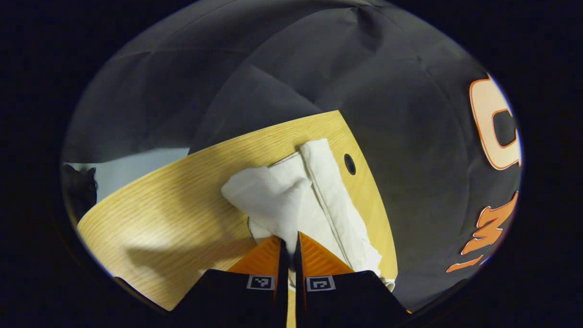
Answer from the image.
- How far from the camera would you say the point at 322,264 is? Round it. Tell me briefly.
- 3 in from the camera.
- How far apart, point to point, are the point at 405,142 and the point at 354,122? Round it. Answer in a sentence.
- The distance is about 8 in.
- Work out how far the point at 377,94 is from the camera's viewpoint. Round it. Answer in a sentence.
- I'd say 15 in.
